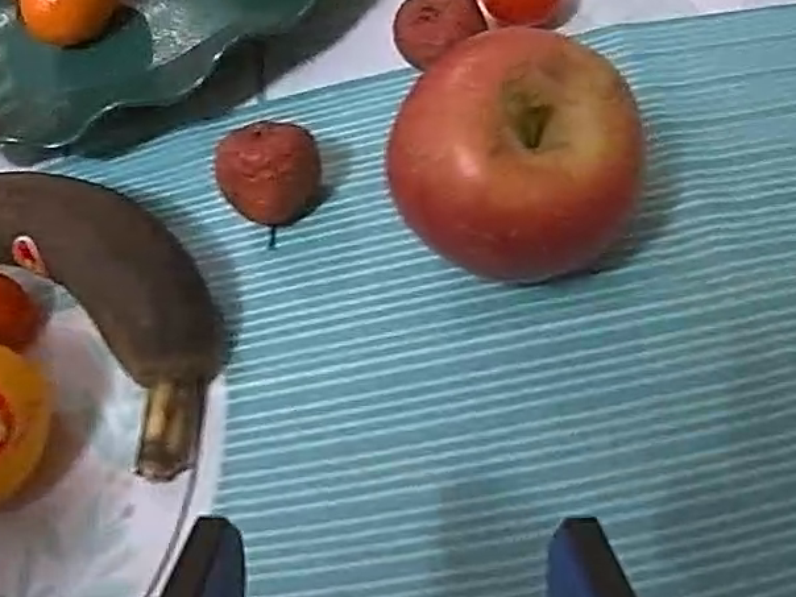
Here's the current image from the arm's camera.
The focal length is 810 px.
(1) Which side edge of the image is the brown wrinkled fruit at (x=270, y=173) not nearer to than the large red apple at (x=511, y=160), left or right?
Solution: right
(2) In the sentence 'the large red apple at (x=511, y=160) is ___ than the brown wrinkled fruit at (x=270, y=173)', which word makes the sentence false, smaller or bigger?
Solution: smaller
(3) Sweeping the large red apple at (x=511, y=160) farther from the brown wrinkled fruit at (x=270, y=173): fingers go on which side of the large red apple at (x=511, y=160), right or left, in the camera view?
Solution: left
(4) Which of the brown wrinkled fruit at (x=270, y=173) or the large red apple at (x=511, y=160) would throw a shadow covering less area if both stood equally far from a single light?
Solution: the brown wrinkled fruit
